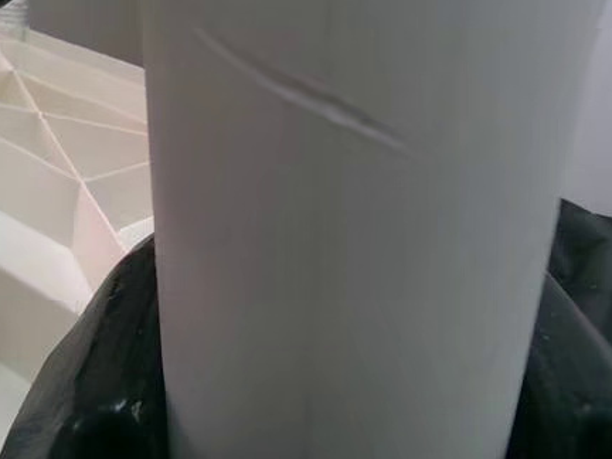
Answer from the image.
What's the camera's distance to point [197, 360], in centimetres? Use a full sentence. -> Point [197, 360] appears at a camera distance of 5.8 centimetres.
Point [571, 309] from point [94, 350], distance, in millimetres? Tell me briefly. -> Straight-line distance, point [571, 309] to point [94, 350]: 52 millimetres.
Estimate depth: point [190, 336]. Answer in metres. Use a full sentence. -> In camera coordinates, point [190, 336] has a depth of 0.058 metres.
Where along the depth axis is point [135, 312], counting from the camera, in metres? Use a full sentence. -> Point [135, 312] lies at roughly 0.064 metres from the camera.
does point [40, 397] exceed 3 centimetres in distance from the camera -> Yes.
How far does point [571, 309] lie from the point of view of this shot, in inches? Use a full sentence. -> Relative to the camera, point [571, 309] sits at a depth of 2.6 inches.
